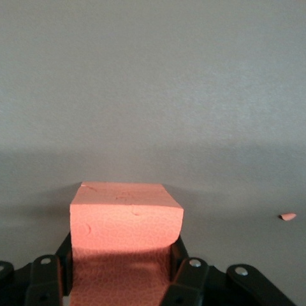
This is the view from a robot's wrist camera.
Operator: Is point (125, 100) at a shallower depth than the orange block at (126, 220)?
Robot: Nope
Operator: What's the depth of point (15, 214) in this frame?
Robot: Approximately 0.170 m.
Operator: depth check: point (99, 13) beyond point (143, 287)?
Robot: Yep
Operator: Could you work out the distance between point (125, 100) and point (288, 81)?
Robot: Looks like 0.128 m.
Operator: ok so point (288, 81) and point (166, 268), which one is further away from the camera in this shot
Robot: Looks like point (288, 81).
Operator: What's the camera depth reading for point (74, 81)?
Robot: Estimated at 0.171 m.
